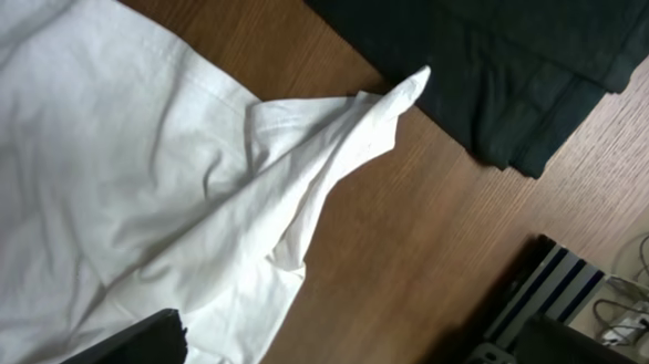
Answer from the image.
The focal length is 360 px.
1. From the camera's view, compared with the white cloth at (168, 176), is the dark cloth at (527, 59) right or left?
Right.
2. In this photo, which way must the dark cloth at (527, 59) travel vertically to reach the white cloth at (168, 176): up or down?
Down.
